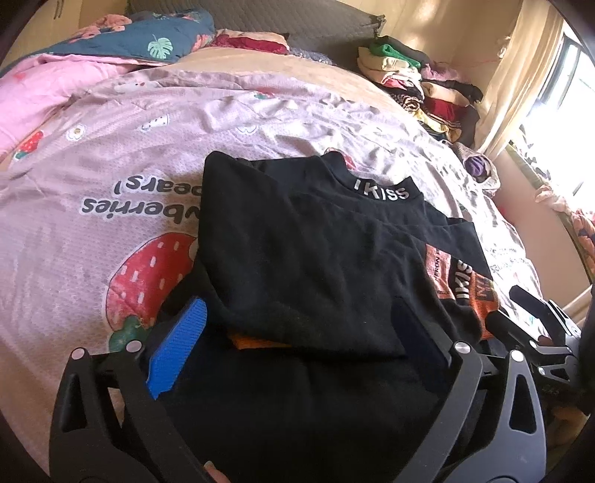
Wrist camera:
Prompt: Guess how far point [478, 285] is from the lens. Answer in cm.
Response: 21.0

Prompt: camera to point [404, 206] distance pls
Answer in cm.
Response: 28.0

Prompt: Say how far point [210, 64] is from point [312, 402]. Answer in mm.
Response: 958

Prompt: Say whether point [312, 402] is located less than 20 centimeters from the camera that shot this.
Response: Yep.

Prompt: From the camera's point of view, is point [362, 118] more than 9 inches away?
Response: Yep.

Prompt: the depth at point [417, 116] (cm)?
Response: 127.3

